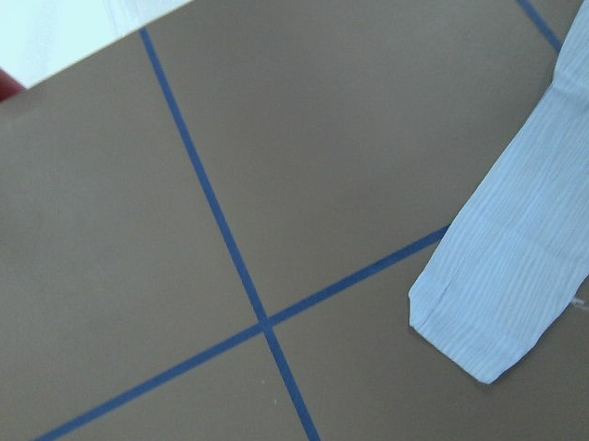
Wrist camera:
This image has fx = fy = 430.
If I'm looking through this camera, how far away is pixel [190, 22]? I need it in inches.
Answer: 21.2 inches
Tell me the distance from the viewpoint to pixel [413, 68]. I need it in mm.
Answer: 479 millimetres
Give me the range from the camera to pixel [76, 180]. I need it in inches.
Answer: 19.9 inches
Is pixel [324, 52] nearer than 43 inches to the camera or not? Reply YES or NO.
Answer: YES
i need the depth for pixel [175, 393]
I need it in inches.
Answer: 16.7 inches
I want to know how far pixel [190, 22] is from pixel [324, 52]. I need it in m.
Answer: 0.176 metres
